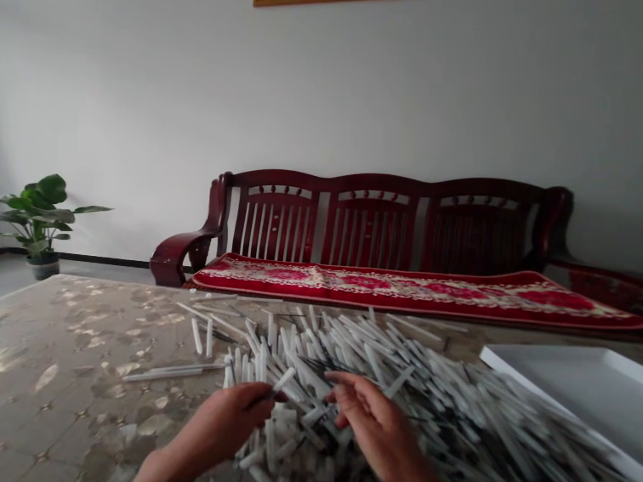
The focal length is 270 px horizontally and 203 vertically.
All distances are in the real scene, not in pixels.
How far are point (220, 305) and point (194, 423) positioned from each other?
1.312 ft

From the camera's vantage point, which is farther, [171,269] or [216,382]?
[171,269]

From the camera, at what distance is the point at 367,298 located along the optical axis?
1040mm

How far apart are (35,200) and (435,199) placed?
7.720 ft

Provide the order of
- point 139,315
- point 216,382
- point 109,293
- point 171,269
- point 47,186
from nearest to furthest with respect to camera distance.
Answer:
1. point 216,382
2. point 139,315
3. point 109,293
4. point 171,269
5. point 47,186

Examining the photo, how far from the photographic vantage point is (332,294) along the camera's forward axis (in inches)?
40.59

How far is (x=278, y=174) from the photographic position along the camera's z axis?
4.640ft

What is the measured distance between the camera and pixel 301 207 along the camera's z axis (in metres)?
1.491

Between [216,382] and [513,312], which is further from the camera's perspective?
[513,312]

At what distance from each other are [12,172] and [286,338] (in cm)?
226.3

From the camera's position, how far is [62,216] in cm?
114.6

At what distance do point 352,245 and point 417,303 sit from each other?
1.810 ft

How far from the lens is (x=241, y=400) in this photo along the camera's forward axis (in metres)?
0.290

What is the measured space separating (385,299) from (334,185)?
81.6 cm

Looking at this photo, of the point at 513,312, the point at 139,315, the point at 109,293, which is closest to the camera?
the point at 139,315

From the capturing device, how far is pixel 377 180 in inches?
58.82

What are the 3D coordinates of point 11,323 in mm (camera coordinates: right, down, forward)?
(-643, 233, 440)

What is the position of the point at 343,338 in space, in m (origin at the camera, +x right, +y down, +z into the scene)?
(0.038, 0.256, 0.560)

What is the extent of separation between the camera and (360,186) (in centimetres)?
149.1

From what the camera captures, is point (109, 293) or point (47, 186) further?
point (47, 186)

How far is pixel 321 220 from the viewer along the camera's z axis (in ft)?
4.910

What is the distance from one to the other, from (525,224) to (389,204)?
26.11 inches

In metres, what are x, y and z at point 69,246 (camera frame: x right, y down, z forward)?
(-1.547, 0.045, 1.363)
